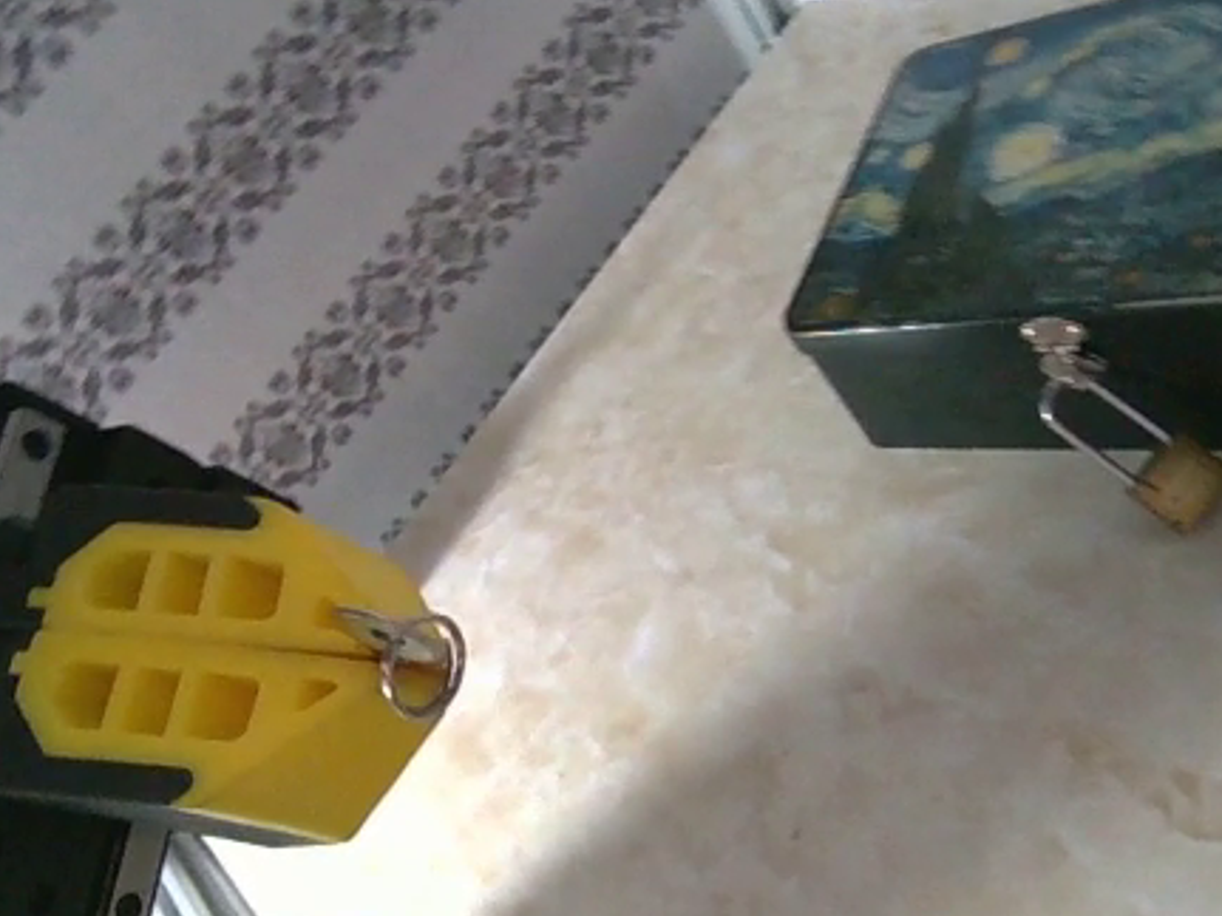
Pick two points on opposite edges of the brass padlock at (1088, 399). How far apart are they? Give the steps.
Physical span ≈ 9.4 cm
Edges: (1022, 335), (1208, 514)
Span in pixels = √((1208 − 1022)² + (514 − 335)²) = 258 px
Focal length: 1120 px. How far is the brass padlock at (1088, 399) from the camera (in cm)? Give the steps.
Distance = focal length × physical span ÷ span in pixels = 1120 × 9.4 ÷ 258 = 40.8 cm
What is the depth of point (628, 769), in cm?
50.8
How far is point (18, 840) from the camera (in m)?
0.192
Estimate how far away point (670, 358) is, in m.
0.663
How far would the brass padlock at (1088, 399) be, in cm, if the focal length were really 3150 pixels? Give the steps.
Distance = focal length × physical span ÷ span in pixels = 3150 × 9.4 ÷ 258 = 114.8 cm
